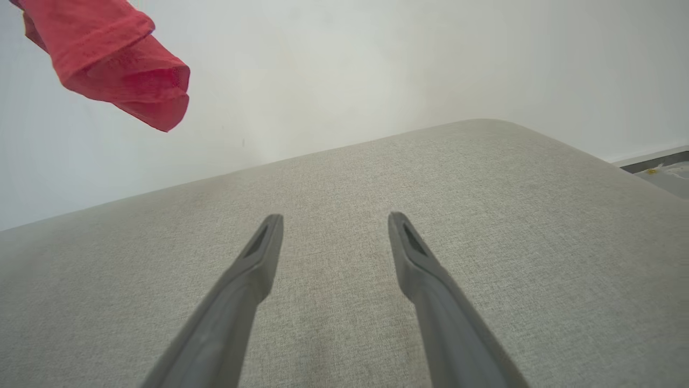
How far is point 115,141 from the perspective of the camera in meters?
0.531

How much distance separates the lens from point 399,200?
0.865ft

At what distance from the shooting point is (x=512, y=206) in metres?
0.236

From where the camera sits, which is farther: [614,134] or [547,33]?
[614,134]

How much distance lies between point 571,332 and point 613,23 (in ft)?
2.536

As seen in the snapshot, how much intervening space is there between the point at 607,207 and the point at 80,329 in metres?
0.448

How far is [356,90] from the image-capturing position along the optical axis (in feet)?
1.794

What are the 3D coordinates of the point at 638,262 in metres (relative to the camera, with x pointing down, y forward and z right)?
(0.033, 0.172, 0.203)

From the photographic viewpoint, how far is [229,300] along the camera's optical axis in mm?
69

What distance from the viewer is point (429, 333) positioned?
0.069m

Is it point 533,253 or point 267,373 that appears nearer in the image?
point 267,373

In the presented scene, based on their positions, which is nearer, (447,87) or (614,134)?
(447,87)

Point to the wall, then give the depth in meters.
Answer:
(376,64), 0.527 meters

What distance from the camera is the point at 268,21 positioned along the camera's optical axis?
46.5cm

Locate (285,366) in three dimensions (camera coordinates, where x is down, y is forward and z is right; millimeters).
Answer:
(91, 155, -37)

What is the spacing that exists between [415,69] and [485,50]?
5.99 inches

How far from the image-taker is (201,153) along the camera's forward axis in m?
0.570

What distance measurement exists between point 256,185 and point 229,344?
31.0 cm
